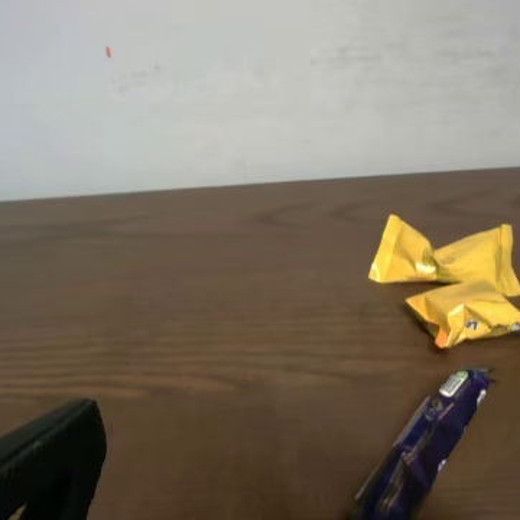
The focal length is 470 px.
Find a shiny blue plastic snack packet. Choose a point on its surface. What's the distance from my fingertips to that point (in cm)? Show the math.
Where the fingertips would meet: pixel (308, 427), depth ≈ 9.5 cm
Shiny blue plastic snack packet: pixel (389, 499), depth ≈ 21.3 cm
Ahead = object depth - fingertip depth = 21.3 - 9.5 = 11.8 cm
Right of the fingertips ≈ 3.6 cm
Down from the fingertips ≈ 7.5 cm
Straight-line distance = √(ahead² + right² + down²) = √(11.8² + 3.6² + 7.5²) = 14.4 cm
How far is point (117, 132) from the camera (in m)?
0.57
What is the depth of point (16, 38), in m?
0.51
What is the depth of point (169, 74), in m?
0.54
